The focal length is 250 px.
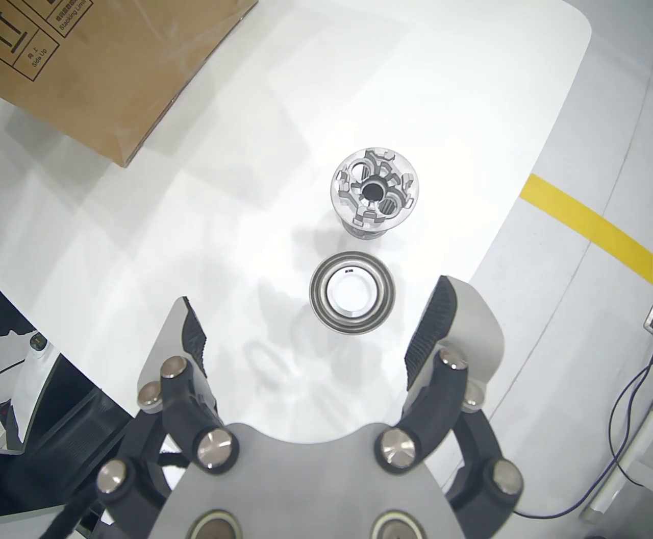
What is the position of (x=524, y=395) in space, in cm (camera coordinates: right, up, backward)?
(62.4, -38.7, -71.6)

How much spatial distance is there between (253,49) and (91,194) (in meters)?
0.238

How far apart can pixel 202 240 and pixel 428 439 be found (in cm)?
23.8

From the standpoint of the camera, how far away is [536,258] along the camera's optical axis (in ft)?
2.464

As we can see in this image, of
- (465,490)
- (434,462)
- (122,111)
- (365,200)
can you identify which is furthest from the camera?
(434,462)

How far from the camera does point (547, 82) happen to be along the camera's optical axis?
0.670 ft

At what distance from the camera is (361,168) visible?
0.521 feet

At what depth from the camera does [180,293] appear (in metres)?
0.238

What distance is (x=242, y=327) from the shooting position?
0.228m

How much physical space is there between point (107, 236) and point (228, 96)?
0.195 meters

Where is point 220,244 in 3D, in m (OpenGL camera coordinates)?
(-0.096, 0.022, -0.236)

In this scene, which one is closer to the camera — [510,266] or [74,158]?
[74,158]

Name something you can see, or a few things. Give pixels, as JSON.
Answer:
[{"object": "cylinder", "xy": [352, 297]}]

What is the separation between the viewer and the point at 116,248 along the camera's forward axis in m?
0.251

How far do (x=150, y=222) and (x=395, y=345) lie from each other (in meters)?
0.267

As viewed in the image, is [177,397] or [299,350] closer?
[177,397]

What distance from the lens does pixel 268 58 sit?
239 mm

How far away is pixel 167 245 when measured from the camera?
243mm
